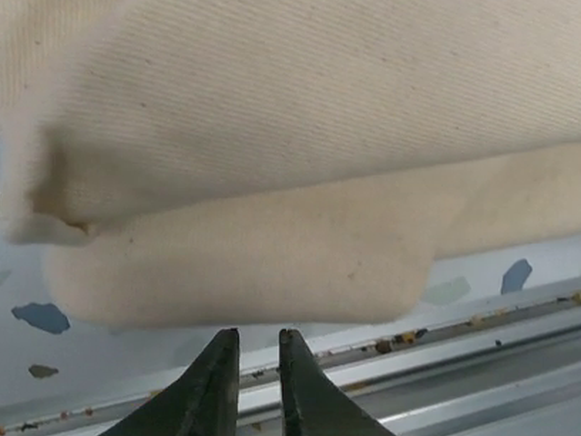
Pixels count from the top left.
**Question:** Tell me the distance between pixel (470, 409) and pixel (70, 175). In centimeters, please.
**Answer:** Approximately 19.6 centimeters.

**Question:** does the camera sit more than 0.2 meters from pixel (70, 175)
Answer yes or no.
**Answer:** No.

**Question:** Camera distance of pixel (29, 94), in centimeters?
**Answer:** Approximately 8.1 centimeters.

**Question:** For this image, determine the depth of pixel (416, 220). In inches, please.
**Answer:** Approximately 4.7 inches.

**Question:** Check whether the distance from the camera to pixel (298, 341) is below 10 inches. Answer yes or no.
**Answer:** Yes.

